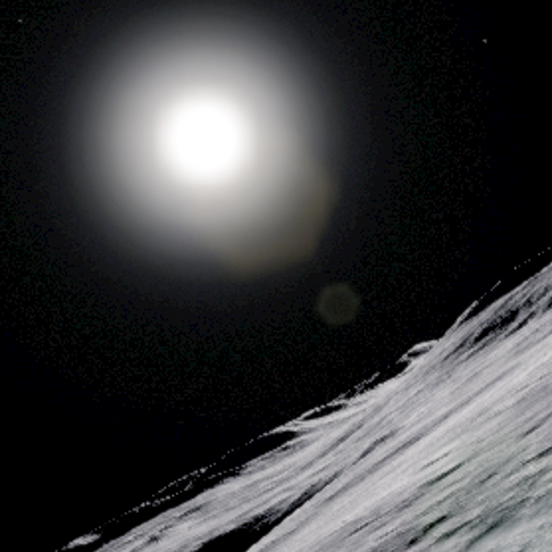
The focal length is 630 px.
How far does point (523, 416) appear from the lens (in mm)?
13919

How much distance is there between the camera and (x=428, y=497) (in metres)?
12.0

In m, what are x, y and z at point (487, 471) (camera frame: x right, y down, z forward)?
(3.93, 3.66, 10.86)

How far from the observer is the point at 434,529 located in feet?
31.1

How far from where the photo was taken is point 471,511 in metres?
9.09

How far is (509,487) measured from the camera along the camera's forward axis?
9.00m

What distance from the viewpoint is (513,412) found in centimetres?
1538

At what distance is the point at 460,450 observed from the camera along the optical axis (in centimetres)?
1517

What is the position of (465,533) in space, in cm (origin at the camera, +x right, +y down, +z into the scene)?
(269, 366, 826)

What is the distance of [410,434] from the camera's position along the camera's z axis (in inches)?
2546

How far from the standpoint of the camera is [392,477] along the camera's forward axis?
63.9 feet
